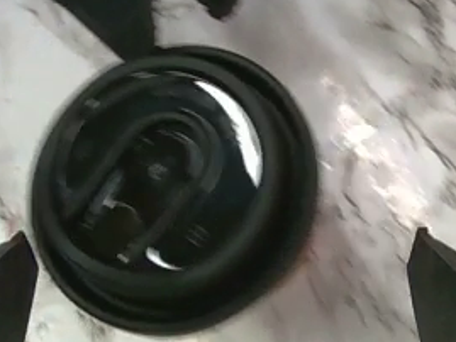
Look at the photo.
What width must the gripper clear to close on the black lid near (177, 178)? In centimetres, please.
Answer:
8.2 cm
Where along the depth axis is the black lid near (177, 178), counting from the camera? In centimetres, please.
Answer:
18.4 cm
